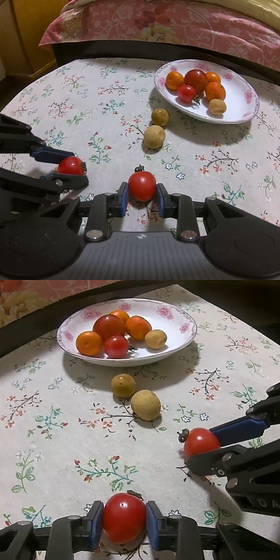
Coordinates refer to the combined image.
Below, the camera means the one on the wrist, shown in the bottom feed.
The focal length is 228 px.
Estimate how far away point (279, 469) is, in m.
0.087
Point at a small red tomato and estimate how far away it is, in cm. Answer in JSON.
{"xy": [116, 347], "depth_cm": 24.7}
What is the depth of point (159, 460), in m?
0.196
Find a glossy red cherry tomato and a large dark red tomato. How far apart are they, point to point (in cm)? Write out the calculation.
Glossy red cherry tomato: pixel (124, 517), depth ~ 13.5 cm
Large dark red tomato: pixel (108, 326), depth ~ 25.2 cm
Offset across the image ~ 19.8 cm
Depth offset = 25.2 - 13.5 = 11.7 cm
Distance = sqrt(offset across the image**2 + depth offset**2) = sqrt(19.8**2 + 11.7**2) = 23.0 cm
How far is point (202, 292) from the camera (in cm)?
37.6
